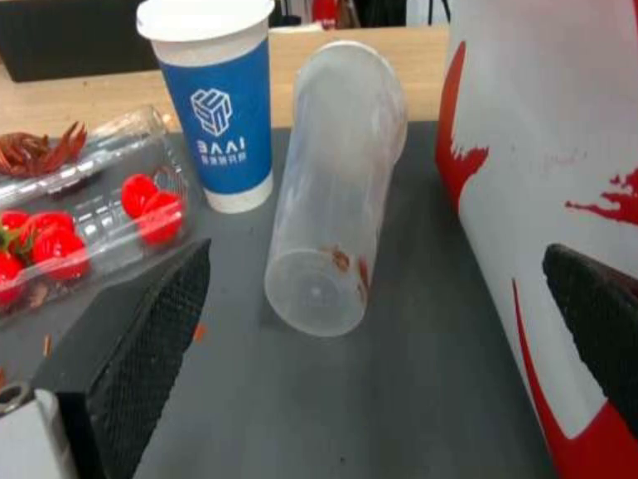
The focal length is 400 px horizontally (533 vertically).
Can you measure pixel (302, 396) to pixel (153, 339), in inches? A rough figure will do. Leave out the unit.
7
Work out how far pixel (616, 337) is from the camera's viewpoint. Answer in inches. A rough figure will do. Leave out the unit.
3
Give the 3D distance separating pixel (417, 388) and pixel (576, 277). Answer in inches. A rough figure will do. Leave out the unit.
6
